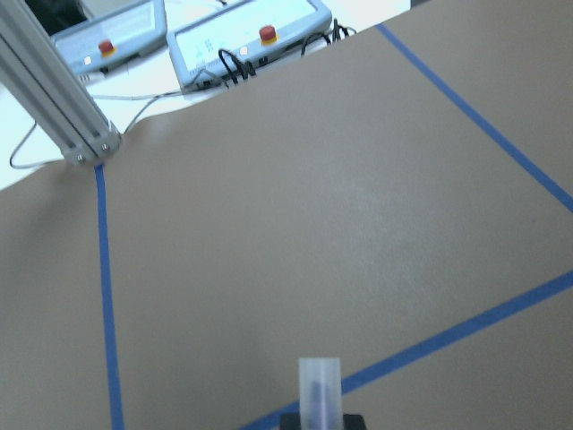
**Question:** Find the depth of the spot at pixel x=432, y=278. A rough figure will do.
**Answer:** From the lens, the spot at pixel x=432, y=278 is about 322 mm away.

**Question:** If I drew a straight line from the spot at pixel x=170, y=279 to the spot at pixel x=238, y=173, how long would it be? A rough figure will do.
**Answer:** The spot at pixel x=170, y=279 and the spot at pixel x=238, y=173 are 135 mm apart.

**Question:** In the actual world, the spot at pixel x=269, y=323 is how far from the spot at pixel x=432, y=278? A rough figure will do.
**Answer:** The distance separating the spot at pixel x=269, y=323 and the spot at pixel x=432, y=278 is roughly 134 mm.

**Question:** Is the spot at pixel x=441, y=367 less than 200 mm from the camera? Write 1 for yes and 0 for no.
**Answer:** 0

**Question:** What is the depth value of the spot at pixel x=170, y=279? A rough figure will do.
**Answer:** From the lens, the spot at pixel x=170, y=279 is about 385 mm away.

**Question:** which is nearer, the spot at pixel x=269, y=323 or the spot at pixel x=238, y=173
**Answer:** From the camera's viewpoint, the closer of the spot at pixel x=269, y=323 and the spot at pixel x=238, y=173 is the spot at pixel x=269, y=323.

